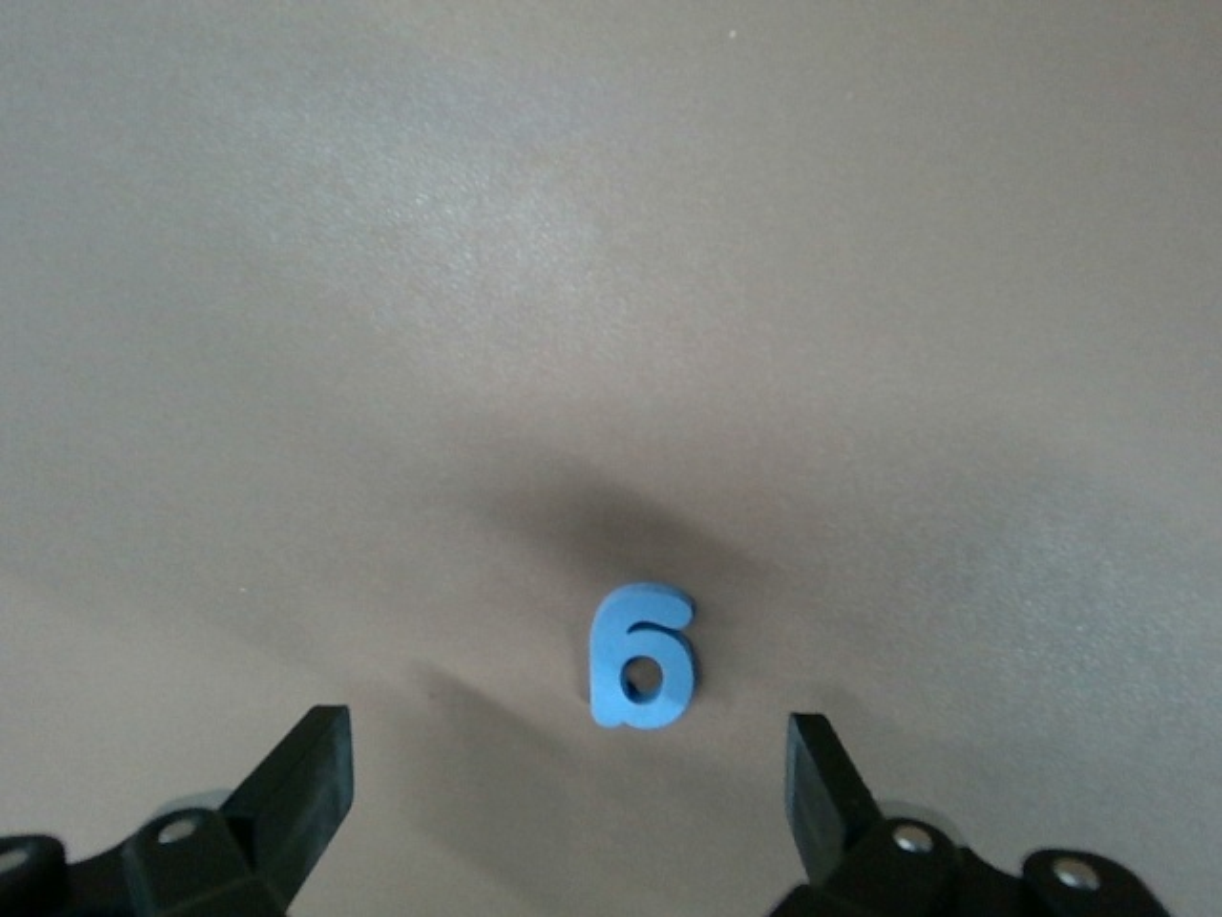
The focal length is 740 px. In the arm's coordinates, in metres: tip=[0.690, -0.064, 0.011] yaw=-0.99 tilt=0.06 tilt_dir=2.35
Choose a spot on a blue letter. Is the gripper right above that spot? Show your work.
Blue letter: pixel (644, 656)
Spot straight below the gripper: (577, 716)
Offset right in the picture ≈ 0.016 m
Offset up in the picture ≈ 0.016 m
Picture right, in the arm's axes = (cos(yaw), sin(yaw)) = (cos(-0.99), sin(-0.99)) = (0.549, -0.836)
Picture up, in the arm's axes = (-sin(yaw), cos(yaw)) = (0.836, 0.549)
Move = offset right * picture right + offset up * picture up = 0.016 * (0.549, -0.836) + 0.016 * (0.836, 0.549) = (0.022, -0.005) m
Goal = tip + move = (0.690, -0.064) + (0.022, -0.005) = (0.712, -0.069) m
Length of the move = sqrt(0.022^2 + (-0.005)^2) = 0.023 m
Lined up (within 0.02 m)? 0.023 >= 0.02, so no
